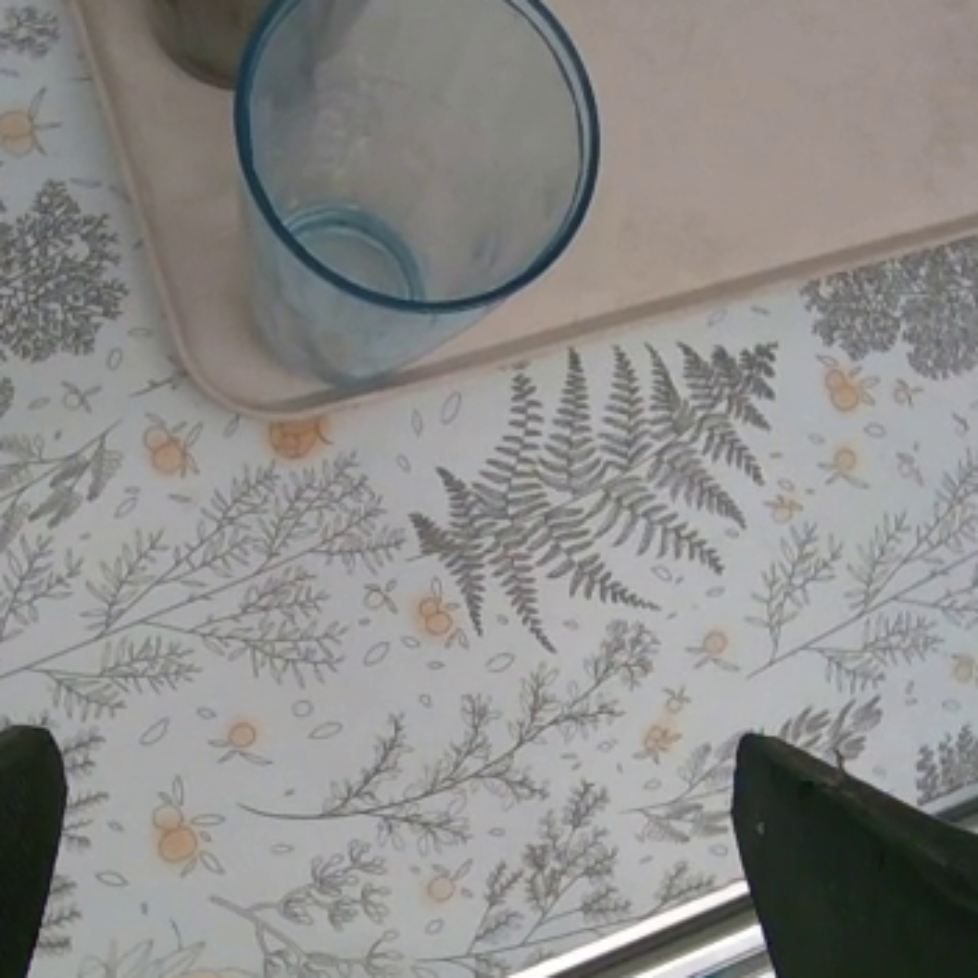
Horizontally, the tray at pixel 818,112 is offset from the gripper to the right.
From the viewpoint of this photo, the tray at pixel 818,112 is 16.2 inches away.
